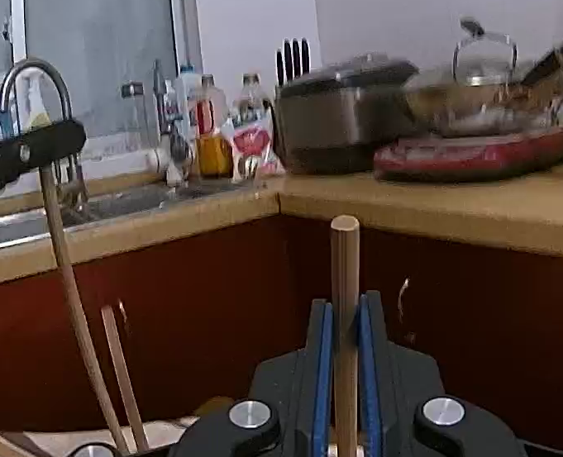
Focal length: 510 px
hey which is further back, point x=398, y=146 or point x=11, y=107 point x=11, y=107
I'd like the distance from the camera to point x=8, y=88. approximately 96.2 cm
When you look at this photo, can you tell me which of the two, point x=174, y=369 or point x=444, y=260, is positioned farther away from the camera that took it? point x=174, y=369
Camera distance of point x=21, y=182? approximately 121.7 cm
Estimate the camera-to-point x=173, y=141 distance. approximately 130.8 cm
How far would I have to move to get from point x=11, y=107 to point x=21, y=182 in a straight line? approximately 21.7 cm
